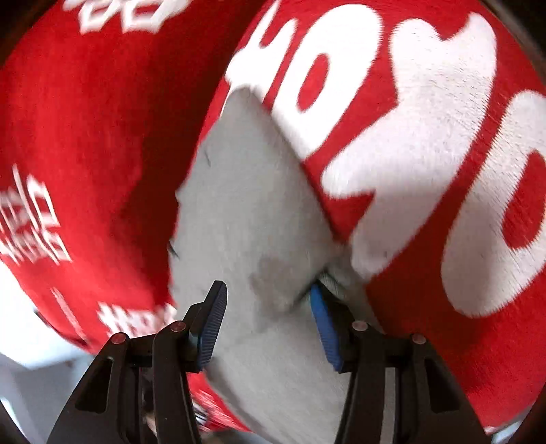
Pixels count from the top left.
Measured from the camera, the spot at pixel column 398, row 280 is 8.8 cm away.
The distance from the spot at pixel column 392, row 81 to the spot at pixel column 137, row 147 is 26.2 cm.
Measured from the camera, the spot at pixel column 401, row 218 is 8.4 cm away.
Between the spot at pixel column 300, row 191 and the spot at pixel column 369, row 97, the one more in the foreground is the spot at pixel column 369, row 97.
